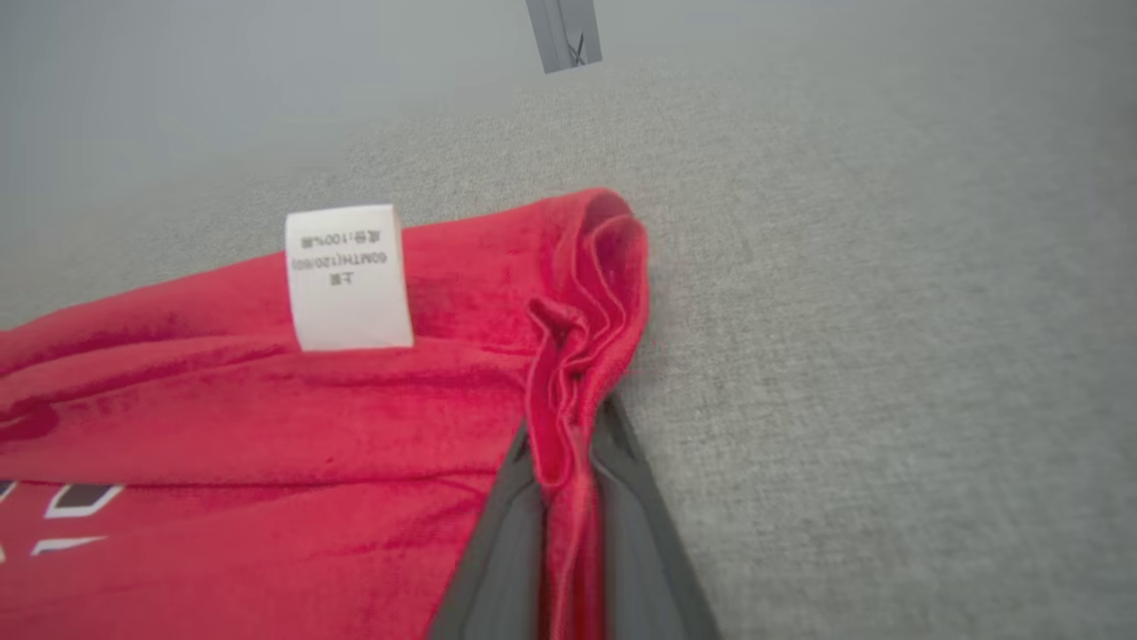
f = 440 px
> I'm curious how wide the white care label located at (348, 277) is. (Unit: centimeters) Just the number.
2.7
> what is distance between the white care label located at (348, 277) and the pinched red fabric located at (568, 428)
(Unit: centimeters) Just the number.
6.2
